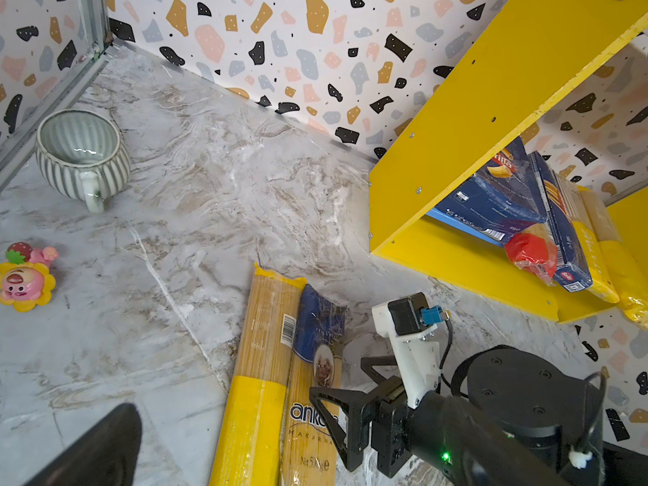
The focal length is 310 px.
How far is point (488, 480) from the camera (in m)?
0.073
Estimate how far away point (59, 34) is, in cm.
50.6
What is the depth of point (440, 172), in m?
0.444
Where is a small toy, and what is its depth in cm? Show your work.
Position in the image: (23, 281)
Edge pixels: (20, 312), (30, 246)
Size in pixels = sqrt((30 - 20)^2 + (312 - 246)^2) = 67 px
True size ≈ 6.9 cm
Depth = focal length * true size / size in pixels = 310 * 6.9 / 67 = 31.9 cm
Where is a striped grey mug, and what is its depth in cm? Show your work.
Position in the image: (96, 166)
Edge pixels: (59, 191), (105, 118)
Size in pixels = sqrt((105 - 59)^2 + (191 - 118)^2) = 86 px
True size ≈ 10.5 cm
Depth = focal length * true size / size in pixels = 310 * 10.5 / 86 = 37.8 cm
